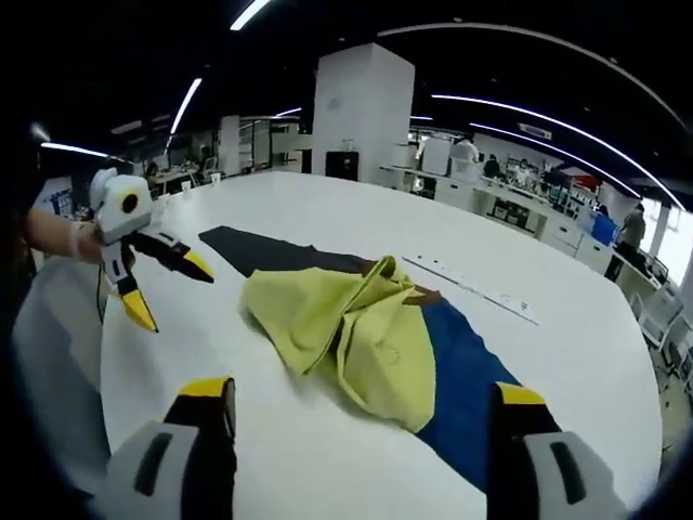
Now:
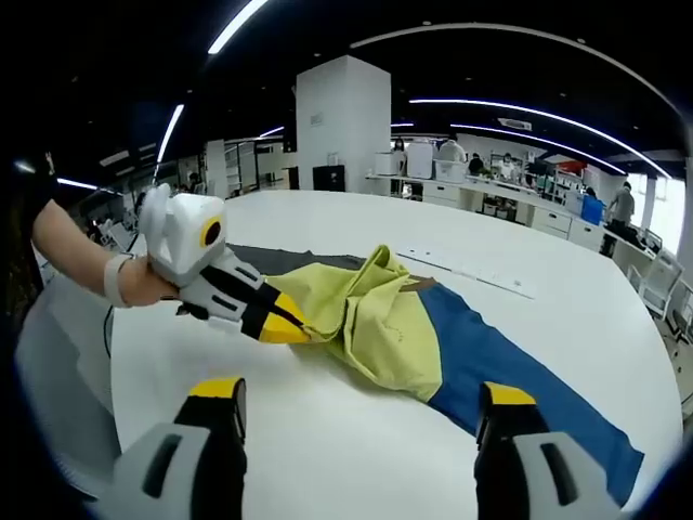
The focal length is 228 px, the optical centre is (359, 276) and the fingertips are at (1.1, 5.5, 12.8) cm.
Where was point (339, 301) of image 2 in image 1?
[336, 314]
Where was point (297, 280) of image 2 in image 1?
[294, 283]
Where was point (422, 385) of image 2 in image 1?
[413, 415]
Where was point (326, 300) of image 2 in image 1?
[322, 310]
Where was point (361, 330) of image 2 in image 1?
[355, 351]
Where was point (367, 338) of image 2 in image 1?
[361, 360]
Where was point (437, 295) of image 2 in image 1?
[441, 312]
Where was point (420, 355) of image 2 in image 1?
[415, 382]
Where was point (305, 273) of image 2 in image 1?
[304, 277]
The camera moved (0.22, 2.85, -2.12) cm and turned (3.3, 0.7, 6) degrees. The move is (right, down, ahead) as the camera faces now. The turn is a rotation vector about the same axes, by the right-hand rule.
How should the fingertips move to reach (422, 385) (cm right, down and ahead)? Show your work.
In image 1: (413, 415)
Lens distortion: too large to triangulate
Depth by eye ≈ 18.1 cm
Right of the camera ≈ 5.6 cm
Down from the camera ≈ 9.7 cm
Offset = (right, down, depth) − fingertips = (5.6, 9.7, 18.1) − (1.1, 5.5, 12.8) = (4.5, 4.2, 5.3) cm
Would closing now pinch that exact spot? no
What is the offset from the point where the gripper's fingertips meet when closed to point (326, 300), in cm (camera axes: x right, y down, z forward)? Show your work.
In image 1: (322, 310)
Lens distortion: small
With the camera's turn undone = (322, 310) rotated by (-3.3, -0.7, -6) degrees = (323, 328)
Parallax in y = 328 − 300 = 28 px
Pixels from centre = 328 − 276 = 52 px
Depth = (focal length × move down − pixels from centre × move ahead) / parallax = (228 × 2.85 − 52 × (-2.12)) / 28 = (649.8 − (-110.24)) / 28 = 760.04 / 28 = 27.1 cm
Right of the camera = (x − centre x) × depth / focal length = (326 − 359) × 27.1 / 228 = -3.9 cm
Down from the camera = (y − centre y) × depth / focal length = (300 − 276) × 27.1 / 228 = 2.9 cm
Offset = (right, down, depth) − fingertips = (-3.9, 2.9, 27.1) − (1.1, 5.5, 12.8) = (-5.0, -2.6, 14.3) cm
Would closing now pinch that exact spot? no
